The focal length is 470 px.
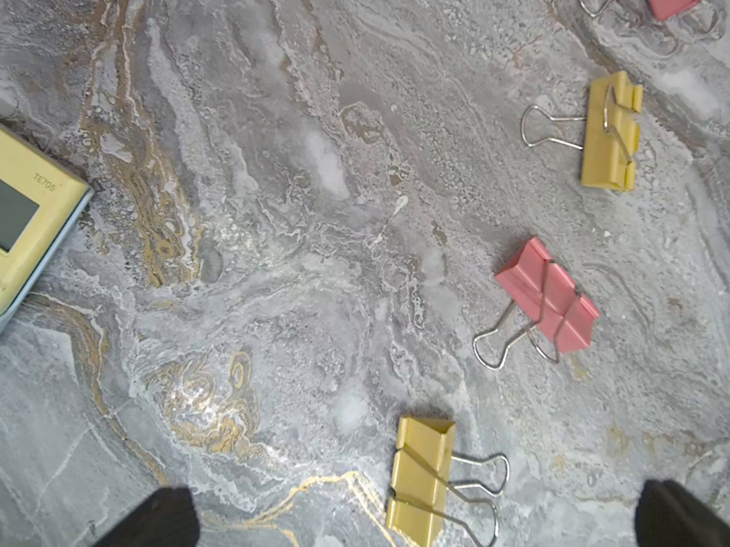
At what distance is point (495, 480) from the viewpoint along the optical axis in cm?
24.0

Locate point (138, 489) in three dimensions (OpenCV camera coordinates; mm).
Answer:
(-102, 92, 238)

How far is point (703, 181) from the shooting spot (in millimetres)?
227

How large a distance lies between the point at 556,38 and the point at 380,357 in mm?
174

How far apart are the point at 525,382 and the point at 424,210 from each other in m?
0.096

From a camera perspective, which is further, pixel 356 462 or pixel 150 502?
pixel 356 462

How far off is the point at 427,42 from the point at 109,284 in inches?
7.20

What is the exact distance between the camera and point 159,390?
0.234 metres

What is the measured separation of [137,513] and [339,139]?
0.169m

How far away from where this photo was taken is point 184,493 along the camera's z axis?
0.097 metres

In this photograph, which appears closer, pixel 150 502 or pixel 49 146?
pixel 150 502

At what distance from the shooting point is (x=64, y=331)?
232 mm

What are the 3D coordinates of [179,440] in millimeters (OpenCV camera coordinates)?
(-84, 71, 236)

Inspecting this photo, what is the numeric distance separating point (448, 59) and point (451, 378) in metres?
0.148

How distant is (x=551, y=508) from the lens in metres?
0.241

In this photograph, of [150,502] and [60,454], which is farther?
[60,454]

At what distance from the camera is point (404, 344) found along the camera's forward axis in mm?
233

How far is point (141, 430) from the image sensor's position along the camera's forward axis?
23.6 centimetres

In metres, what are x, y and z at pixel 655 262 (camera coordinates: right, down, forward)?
(0.152, -0.005, 0.231)

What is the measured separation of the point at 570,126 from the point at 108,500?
276 mm

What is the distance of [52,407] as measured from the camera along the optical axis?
23.5cm
